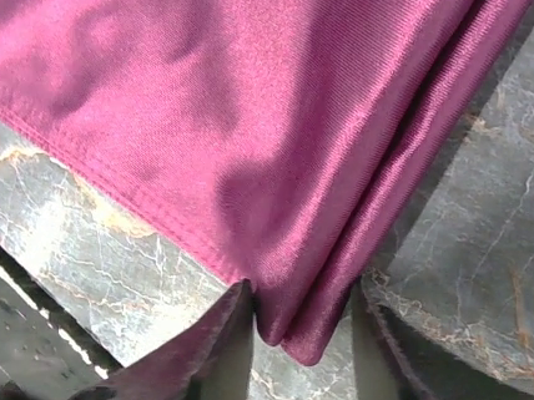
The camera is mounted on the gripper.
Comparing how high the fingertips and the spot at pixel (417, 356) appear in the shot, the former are higher.
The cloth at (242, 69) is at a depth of 5.9 in.
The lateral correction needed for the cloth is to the left.
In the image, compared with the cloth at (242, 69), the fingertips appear lower.
